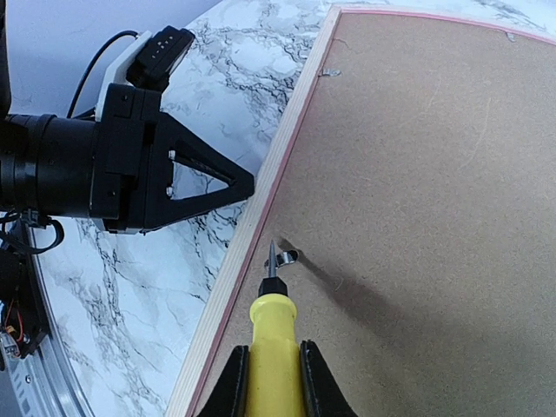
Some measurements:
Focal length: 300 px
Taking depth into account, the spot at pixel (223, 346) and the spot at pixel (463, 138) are 21.6cm apart.
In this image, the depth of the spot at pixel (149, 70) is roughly 16.0cm.
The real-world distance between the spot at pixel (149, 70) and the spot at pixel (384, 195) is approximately 16.7cm.
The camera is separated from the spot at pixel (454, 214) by 16.2cm.
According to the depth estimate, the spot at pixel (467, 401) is 11.4cm from the camera.
